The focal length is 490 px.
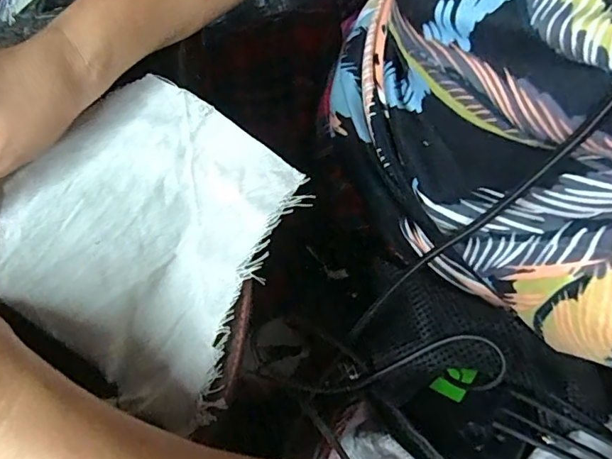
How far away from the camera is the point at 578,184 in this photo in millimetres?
222

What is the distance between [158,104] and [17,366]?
16.1cm

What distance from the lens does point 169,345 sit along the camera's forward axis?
249mm

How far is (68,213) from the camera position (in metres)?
0.26

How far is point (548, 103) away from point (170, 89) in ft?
0.66

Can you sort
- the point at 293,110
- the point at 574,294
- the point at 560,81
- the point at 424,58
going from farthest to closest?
the point at 293,110
the point at 424,58
the point at 574,294
the point at 560,81

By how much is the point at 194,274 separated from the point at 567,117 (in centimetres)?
18.7

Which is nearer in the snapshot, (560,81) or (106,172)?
(560,81)

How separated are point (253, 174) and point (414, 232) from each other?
0.393 feet

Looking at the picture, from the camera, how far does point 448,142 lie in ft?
0.96

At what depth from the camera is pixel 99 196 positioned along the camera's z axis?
264 millimetres

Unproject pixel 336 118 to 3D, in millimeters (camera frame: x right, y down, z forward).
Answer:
(22, -87, 370)

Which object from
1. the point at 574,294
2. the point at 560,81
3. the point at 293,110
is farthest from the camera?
the point at 293,110

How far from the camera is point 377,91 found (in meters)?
0.35

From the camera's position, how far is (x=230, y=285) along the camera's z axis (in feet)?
0.81

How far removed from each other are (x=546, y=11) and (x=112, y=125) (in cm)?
22.4

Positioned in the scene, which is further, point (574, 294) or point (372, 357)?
point (372, 357)

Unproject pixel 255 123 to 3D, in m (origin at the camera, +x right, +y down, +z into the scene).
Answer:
(-0.054, -0.113, 0.498)

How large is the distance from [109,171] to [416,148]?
0.19 m

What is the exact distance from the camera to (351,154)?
1.176 ft

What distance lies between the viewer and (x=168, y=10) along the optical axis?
0.26m

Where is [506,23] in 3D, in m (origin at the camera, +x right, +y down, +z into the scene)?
(0.082, -0.086, 0.202)

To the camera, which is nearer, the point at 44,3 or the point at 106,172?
the point at 106,172
